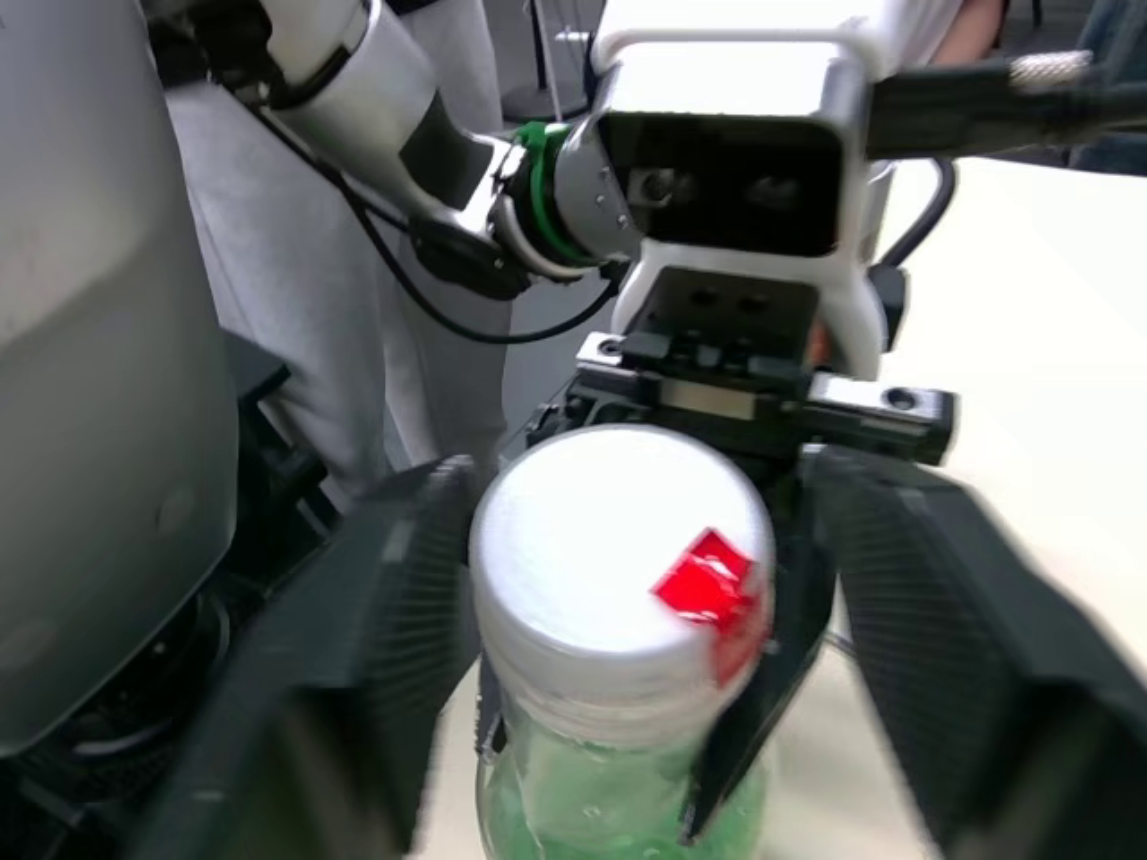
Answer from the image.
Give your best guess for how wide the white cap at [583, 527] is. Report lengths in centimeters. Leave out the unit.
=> 3.5
